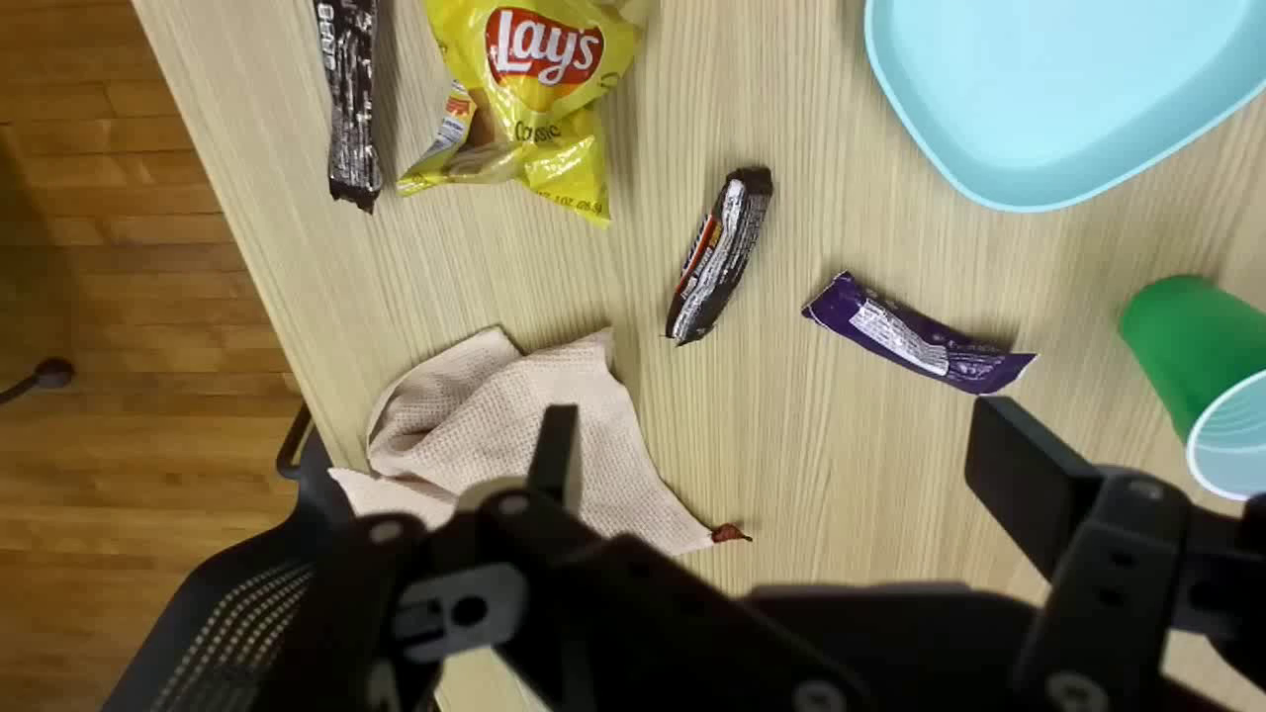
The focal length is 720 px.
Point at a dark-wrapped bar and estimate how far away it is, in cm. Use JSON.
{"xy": [718, 257], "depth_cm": 44.5}
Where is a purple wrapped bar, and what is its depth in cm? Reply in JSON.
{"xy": [915, 336], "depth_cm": 46.4}
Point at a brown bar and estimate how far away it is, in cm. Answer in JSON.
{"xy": [352, 100], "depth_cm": 41.6}
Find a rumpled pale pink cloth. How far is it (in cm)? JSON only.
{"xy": [494, 395], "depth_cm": 52.2}
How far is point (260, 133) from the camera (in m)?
0.464
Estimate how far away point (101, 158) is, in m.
1.356
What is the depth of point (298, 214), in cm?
49.3
